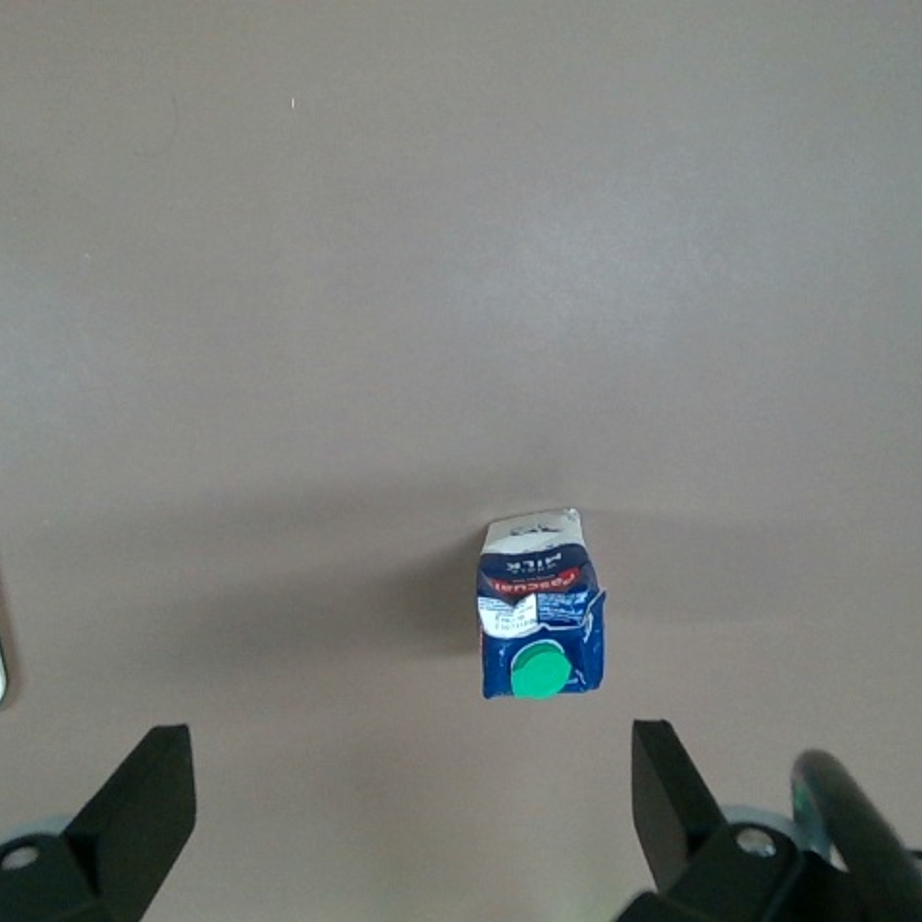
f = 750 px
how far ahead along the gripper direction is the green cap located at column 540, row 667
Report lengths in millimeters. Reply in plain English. The forward offset of the green cap located at column 540, row 667 from the gripper's fingertips along the gripper's pointing direction is 236 mm.
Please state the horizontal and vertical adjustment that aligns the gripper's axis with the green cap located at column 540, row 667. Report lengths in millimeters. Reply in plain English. The alignment correction needed for the green cap located at column 540, row 667 in the gripper's own frame is 56 mm to the right and 80 mm down.
